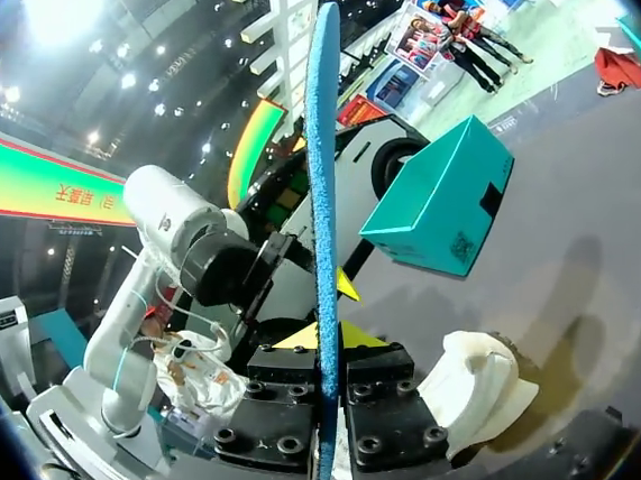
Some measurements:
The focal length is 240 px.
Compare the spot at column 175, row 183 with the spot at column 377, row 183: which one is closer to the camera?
the spot at column 175, row 183
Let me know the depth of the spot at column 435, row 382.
about 0.6 feet
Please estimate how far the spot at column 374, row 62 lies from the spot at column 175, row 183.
about 27.2 feet
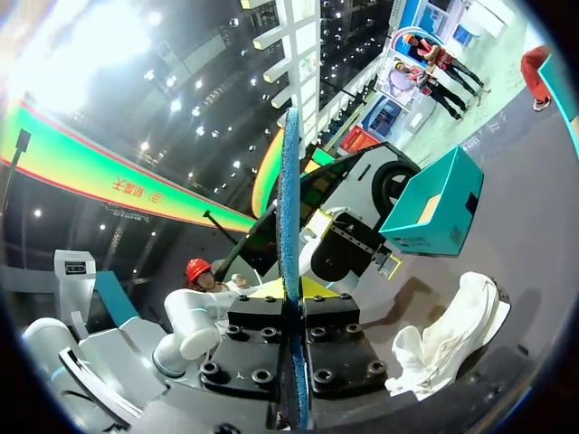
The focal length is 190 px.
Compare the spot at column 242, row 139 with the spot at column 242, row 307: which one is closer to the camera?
the spot at column 242, row 307
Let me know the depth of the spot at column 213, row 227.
about 21.4 feet
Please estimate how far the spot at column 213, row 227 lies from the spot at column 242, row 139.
about 10.9 feet
